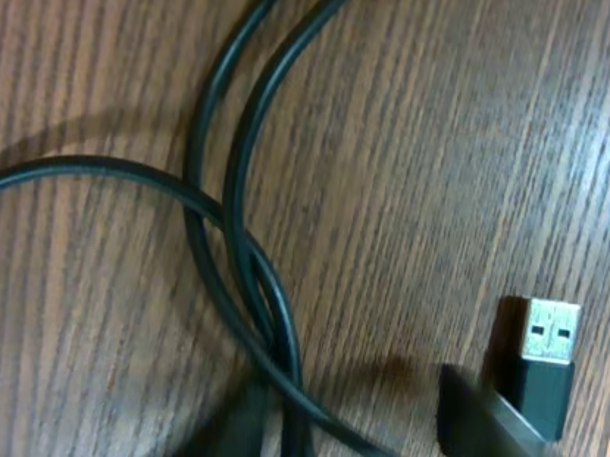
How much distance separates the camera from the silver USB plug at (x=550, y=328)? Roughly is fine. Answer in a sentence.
Looking through the camera, the silver USB plug at (x=550, y=328) is about 10 cm away.

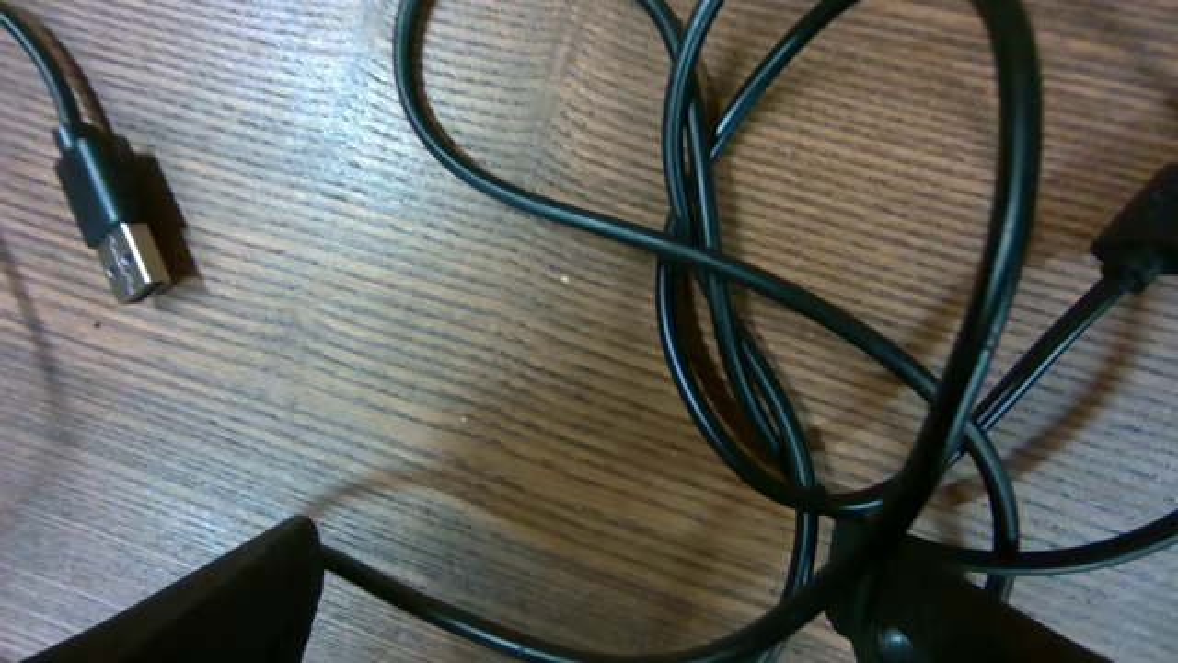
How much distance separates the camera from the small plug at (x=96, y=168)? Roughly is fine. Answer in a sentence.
Looking through the camera, the small plug at (x=96, y=168) is about 11 cm away.

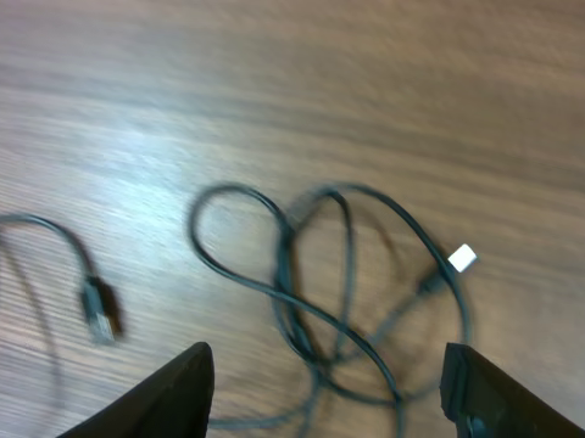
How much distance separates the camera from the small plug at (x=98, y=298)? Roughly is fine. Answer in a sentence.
Looking through the camera, the small plug at (x=98, y=298) is about 19 cm away.

